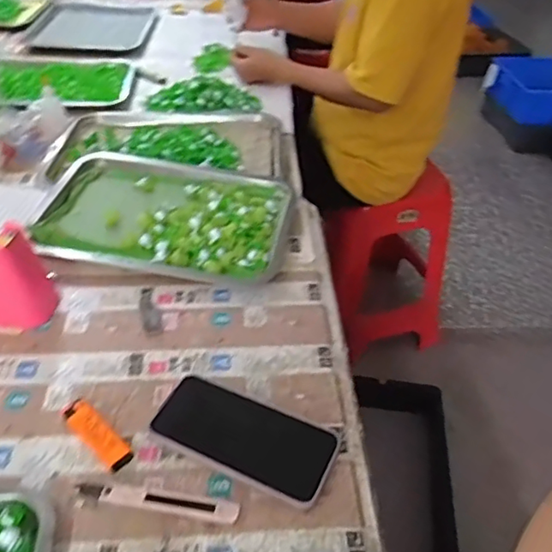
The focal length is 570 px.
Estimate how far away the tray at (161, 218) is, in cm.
73.2
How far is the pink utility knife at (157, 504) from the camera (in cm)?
46.1
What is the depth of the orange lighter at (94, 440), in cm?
50.4
